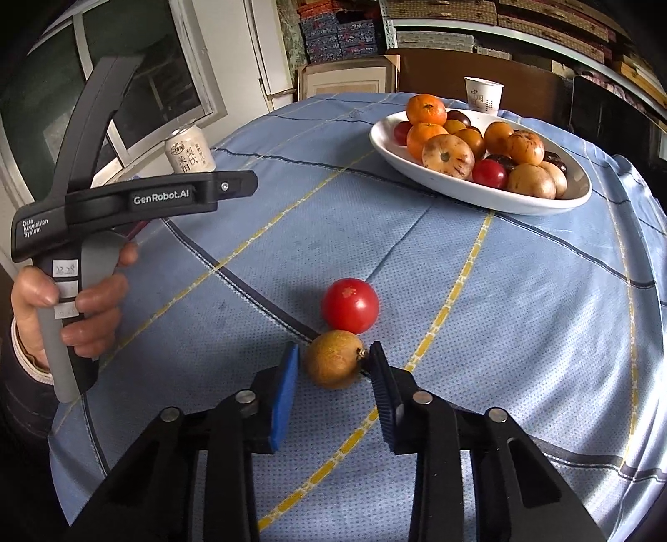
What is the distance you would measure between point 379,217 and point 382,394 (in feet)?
0.478

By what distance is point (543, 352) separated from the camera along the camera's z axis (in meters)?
0.107

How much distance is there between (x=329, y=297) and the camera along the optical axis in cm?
12.7

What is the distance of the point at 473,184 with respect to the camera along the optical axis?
0.150 meters

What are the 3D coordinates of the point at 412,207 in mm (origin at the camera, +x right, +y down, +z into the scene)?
(64, -64, 200)

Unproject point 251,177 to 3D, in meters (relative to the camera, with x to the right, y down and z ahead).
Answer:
(-0.058, -0.074, 0.161)

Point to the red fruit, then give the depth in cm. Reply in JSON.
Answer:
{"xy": [349, 305], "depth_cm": 12.2}

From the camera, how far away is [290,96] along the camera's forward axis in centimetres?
131.1

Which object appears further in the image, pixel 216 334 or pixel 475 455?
pixel 216 334

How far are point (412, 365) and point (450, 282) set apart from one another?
6.0 cm

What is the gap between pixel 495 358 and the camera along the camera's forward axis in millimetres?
114

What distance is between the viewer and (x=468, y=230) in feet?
0.571

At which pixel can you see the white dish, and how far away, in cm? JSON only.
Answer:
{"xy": [479, 195], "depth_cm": 15.7}

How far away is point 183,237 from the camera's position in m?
0.238

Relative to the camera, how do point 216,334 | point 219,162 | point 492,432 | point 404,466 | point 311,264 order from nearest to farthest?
1. point 492,432
2. point 404,466
3. point 216,334
4. point 311,264
5. point 219,162

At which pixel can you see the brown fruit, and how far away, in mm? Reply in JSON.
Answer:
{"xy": [332, 358], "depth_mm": 109}

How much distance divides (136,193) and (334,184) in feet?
0.617

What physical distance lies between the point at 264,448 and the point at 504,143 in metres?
0.289

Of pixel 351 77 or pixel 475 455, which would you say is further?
pixel 351 77

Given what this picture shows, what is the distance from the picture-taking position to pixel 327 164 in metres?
0.275

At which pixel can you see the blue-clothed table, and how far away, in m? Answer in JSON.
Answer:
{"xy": [520, 316], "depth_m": 0.125}
